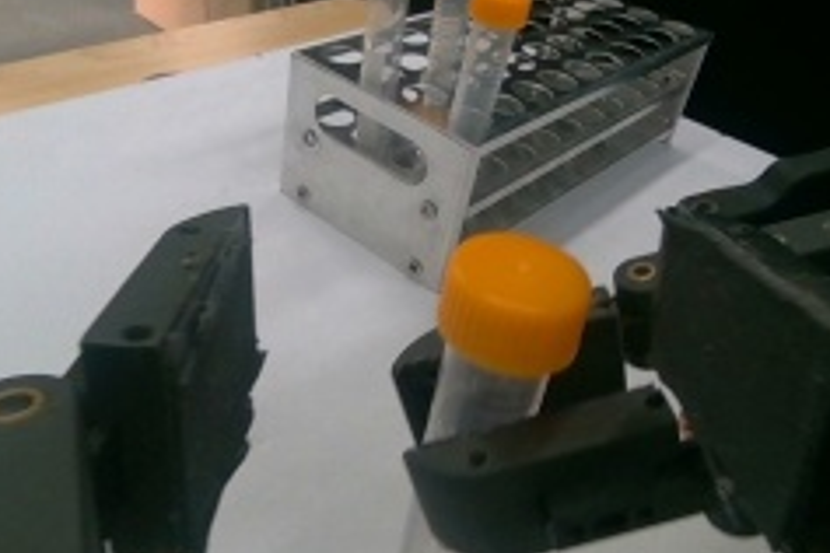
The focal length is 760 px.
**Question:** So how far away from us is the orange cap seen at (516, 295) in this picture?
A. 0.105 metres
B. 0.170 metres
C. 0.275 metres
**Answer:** A

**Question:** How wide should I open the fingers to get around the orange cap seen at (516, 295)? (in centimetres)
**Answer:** 2.0 centimetres

